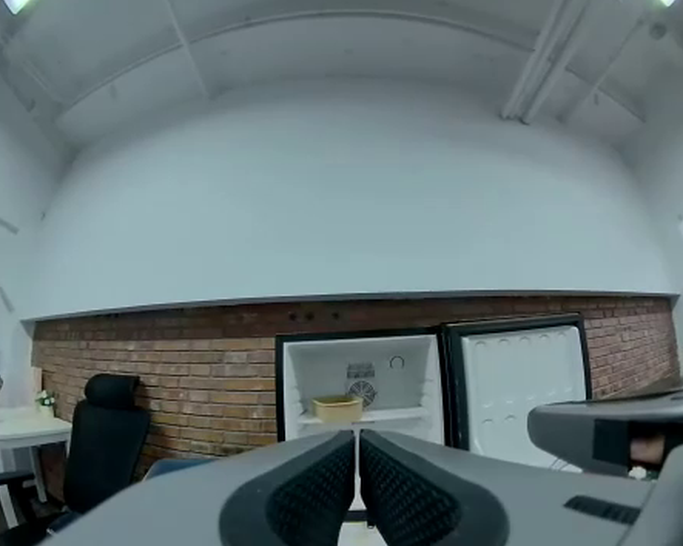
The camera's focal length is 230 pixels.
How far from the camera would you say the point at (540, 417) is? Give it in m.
approx. 0.11 metres
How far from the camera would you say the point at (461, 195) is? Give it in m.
approx. 1.11 metres
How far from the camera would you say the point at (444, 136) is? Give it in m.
approx. 1.29 metres
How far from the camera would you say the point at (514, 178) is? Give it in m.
approx. 1.18 metres
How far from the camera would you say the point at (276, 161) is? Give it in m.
approx. 1.22 metres
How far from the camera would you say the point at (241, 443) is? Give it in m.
approx. 0.81 metres
